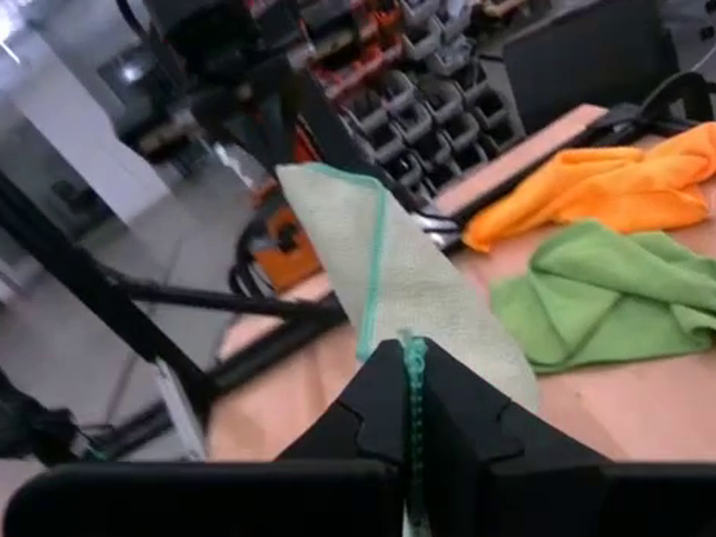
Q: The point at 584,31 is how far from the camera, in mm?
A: 1823
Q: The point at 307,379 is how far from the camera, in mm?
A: 658
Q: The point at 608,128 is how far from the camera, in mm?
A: 689
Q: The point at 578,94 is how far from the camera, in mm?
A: 1936
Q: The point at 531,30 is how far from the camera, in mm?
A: 1935
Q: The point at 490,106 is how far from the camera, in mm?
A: 2314
